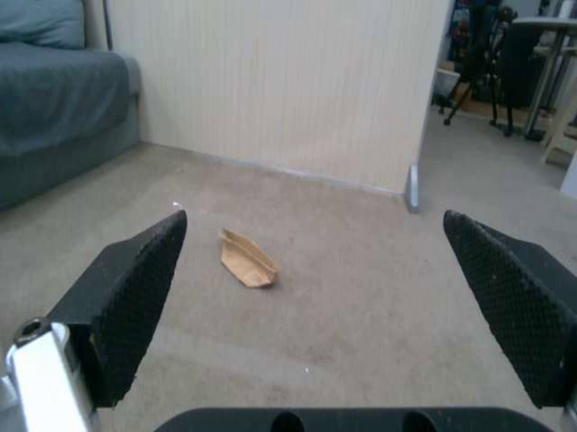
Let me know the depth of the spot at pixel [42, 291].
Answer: 61.6cm.
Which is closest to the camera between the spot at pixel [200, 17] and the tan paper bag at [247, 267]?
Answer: The tan paper bag at [247, 267].
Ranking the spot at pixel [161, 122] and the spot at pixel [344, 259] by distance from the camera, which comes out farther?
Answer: The spot at pixel [161, 122].
